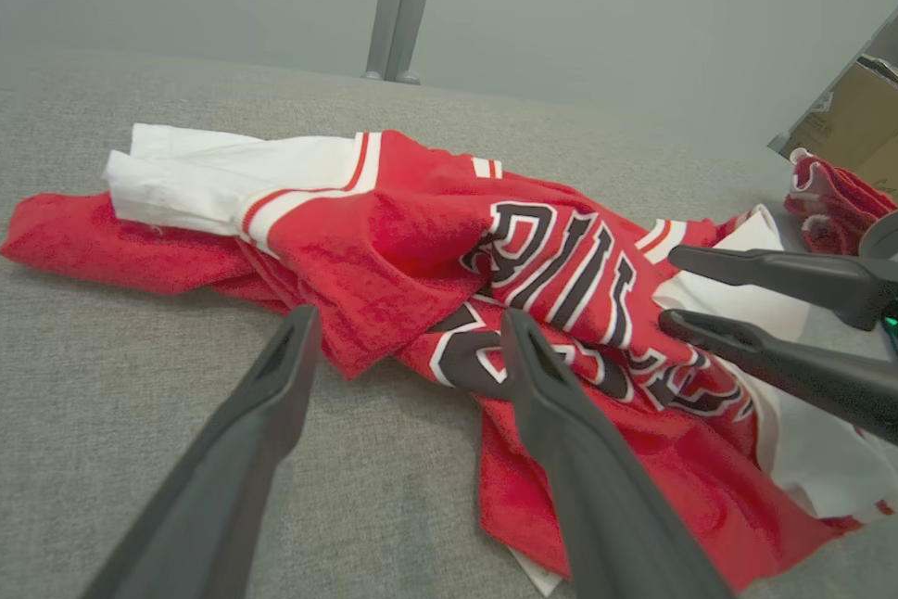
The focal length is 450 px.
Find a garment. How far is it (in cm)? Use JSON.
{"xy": [378, 250], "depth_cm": 15.1}
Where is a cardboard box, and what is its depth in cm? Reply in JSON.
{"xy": [888, 130], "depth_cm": 81.4}
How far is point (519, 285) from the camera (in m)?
0.163
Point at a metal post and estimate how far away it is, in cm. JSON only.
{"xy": [387, 24], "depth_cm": 56.3}
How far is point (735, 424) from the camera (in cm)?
17.5
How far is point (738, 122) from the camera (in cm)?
88.3
